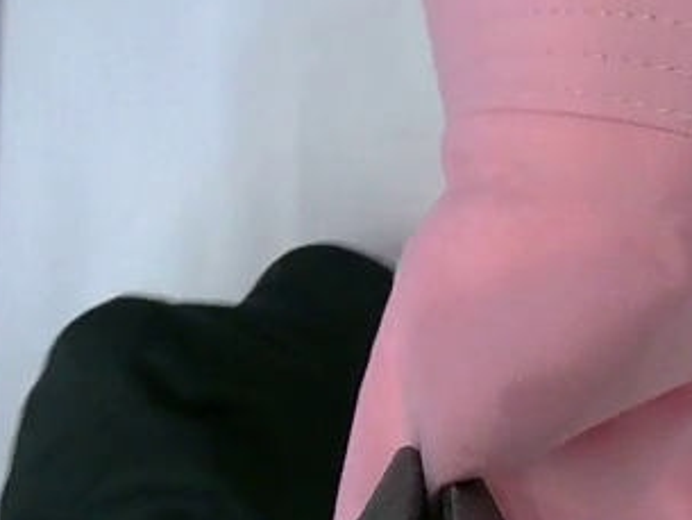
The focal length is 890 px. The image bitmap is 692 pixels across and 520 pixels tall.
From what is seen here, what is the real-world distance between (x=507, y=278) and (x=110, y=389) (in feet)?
0.980

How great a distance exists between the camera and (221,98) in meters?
0.754

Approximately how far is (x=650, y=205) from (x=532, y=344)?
0.031 m

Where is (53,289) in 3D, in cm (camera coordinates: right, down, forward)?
(-27.2, 3.0, 86.6)

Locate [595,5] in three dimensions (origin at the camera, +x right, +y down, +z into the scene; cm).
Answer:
(4.3, -4.3, 15.4)

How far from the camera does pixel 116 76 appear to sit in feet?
2.795

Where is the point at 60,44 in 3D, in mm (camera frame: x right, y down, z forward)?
(-275, -206, 921)

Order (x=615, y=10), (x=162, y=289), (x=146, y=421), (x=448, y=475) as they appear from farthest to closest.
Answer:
1. (x=162, y=289)
2. (x=146, y=421)
3. (x=615, y=10)
4. (x=448, y=475)

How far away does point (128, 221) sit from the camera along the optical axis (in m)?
0.806

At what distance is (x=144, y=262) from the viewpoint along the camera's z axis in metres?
0.783

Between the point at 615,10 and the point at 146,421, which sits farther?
the point at 146,421

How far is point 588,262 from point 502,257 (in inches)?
0.56

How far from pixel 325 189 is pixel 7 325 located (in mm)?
418

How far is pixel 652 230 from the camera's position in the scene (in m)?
0.145

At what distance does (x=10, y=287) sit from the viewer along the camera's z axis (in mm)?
919

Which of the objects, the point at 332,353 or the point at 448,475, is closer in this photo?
the point at 448,475

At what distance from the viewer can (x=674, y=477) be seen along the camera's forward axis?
155 mm

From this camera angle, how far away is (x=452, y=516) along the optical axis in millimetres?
106

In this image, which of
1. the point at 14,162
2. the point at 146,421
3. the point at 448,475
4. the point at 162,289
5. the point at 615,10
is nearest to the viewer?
the point at 448,475

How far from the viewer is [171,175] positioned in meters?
0.778

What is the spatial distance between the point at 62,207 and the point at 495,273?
78.6 centimetres

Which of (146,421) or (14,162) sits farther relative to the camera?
(14,162)

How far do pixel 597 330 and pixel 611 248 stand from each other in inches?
0.55
